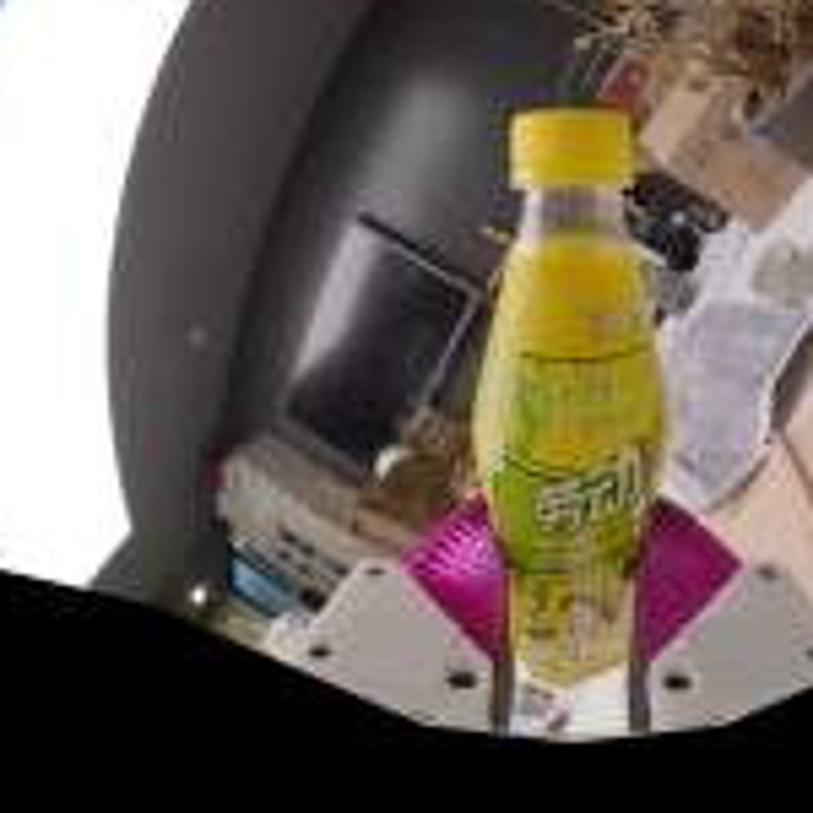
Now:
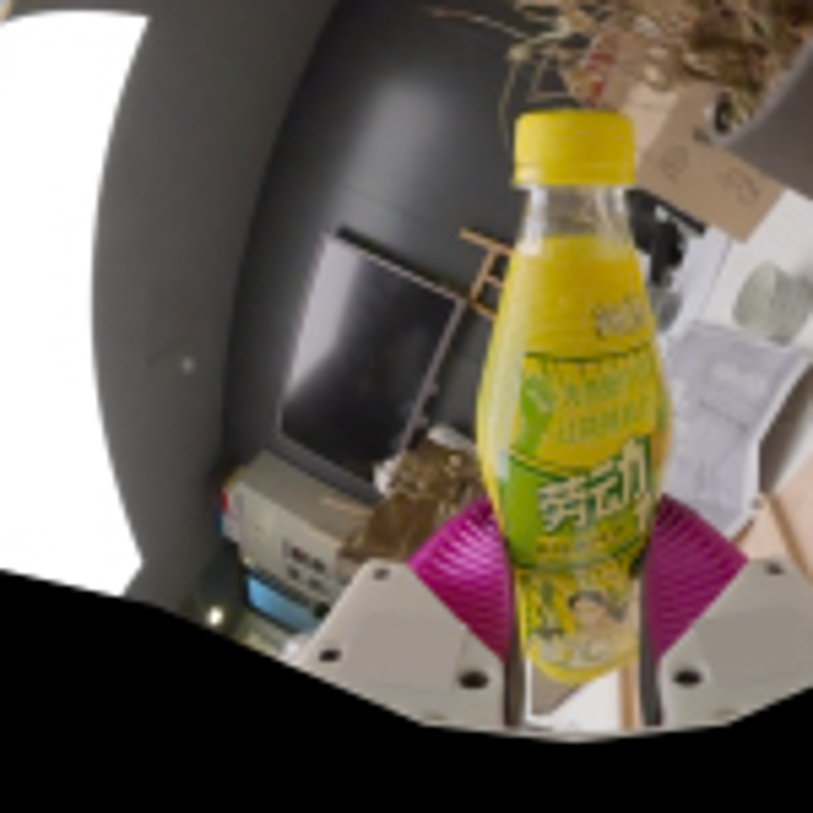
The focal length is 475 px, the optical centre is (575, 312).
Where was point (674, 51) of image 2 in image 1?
[719, 47]
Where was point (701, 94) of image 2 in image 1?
[735, 88]
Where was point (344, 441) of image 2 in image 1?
[346, 427]
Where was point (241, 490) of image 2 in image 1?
[239, 468]
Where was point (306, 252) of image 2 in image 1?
[327, 234]
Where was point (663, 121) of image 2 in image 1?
[696, 118]
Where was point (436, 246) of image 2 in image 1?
[455, 238]
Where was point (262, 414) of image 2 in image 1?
[268, 394]
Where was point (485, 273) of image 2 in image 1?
[501, 268]
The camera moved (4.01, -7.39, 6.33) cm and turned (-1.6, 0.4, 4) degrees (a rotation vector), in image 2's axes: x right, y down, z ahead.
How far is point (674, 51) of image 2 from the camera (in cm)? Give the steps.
Same point in image 1: (719, 47)
Lens distortion: too large to triangulate
Estimated depth ≈ 34.9 cm
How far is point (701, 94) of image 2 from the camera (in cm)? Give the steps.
Same point in image 1: (735, 88)
Lens distortion: too large to triangulate
Estimated depth ≈ 60.4 cm
